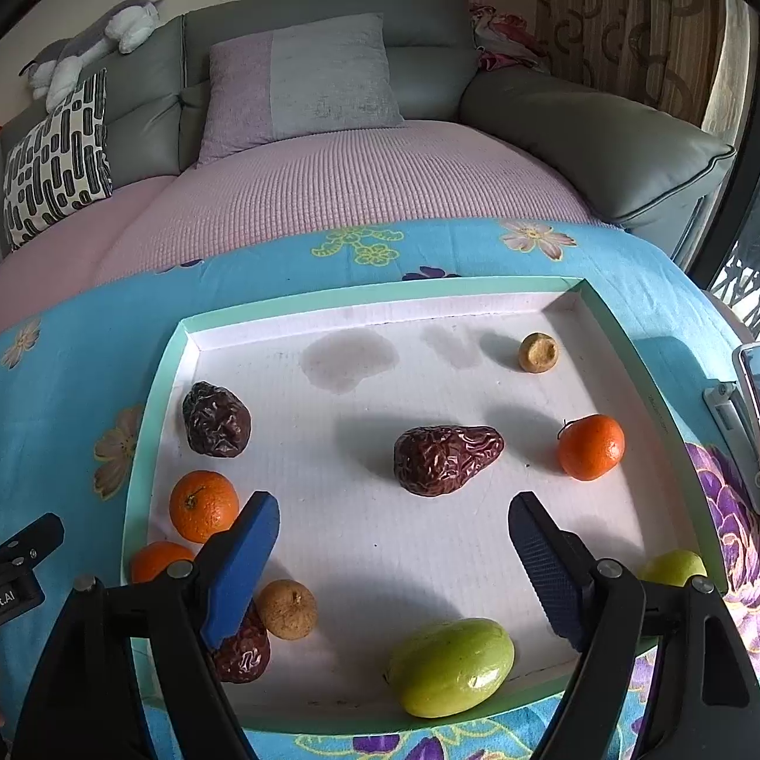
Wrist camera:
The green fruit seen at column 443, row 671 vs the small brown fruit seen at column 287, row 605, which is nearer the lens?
The green fruit.
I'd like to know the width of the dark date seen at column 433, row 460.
Around 3.0 centimeters.
